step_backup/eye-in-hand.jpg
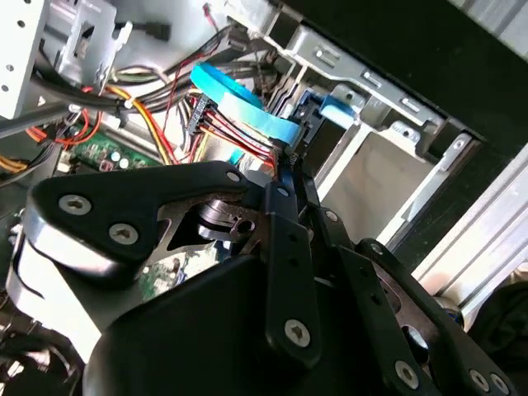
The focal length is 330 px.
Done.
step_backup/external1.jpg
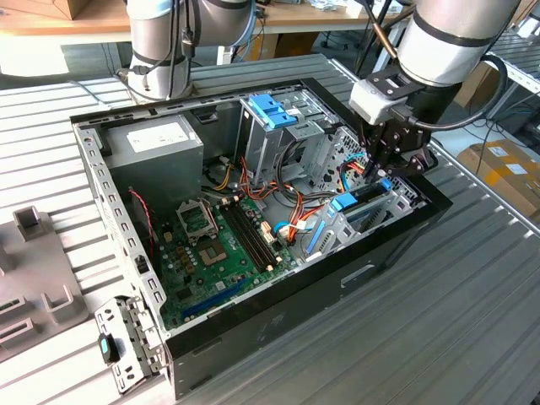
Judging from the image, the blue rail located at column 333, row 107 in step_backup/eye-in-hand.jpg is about 0.8 in long.
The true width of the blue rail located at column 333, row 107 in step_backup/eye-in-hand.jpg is 0.4 in.
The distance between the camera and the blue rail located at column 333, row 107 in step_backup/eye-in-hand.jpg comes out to 6.0 in.
